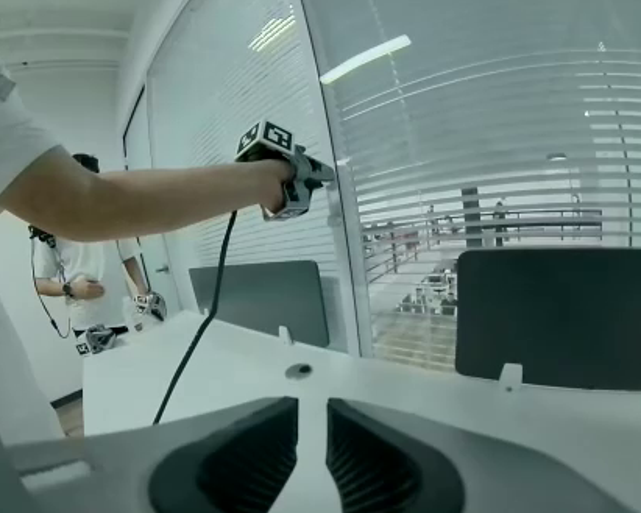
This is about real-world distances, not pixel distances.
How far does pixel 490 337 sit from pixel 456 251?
6.28 inches

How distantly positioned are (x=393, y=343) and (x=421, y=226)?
0.26 meters

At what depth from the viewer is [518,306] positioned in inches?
12.02

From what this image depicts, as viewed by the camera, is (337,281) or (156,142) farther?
(156,142)

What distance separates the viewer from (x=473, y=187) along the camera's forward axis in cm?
35.9

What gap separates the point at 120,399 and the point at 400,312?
716 mm

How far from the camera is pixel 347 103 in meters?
0.47

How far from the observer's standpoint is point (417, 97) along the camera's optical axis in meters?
0.39

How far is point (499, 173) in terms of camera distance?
330mm

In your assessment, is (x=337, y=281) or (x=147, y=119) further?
(x=147, y=119)

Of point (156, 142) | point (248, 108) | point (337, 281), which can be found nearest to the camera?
point (337, 281)

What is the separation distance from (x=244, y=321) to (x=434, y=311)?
0.63 m

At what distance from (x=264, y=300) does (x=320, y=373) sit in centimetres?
30.0

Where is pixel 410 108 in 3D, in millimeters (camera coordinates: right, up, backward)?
(170, 281, -399)

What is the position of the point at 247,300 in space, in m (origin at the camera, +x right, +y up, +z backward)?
(-0.245, -0.144, -0.755)

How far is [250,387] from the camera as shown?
0.46 metres

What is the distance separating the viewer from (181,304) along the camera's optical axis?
1.26 m

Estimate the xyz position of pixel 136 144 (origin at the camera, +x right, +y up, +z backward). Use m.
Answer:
(-1.348, 0.870, -1.409)

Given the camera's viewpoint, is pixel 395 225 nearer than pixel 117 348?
Yes

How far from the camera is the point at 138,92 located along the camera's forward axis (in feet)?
4.11

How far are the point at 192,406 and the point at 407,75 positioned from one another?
2.617 ft

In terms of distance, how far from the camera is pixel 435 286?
0.42 metres

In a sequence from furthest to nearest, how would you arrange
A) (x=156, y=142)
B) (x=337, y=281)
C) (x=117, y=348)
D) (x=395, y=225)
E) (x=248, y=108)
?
(x=156, y=142), (x=117, y=348), (x=248, y=108), (x=337, y=281), (x=395, y=225)
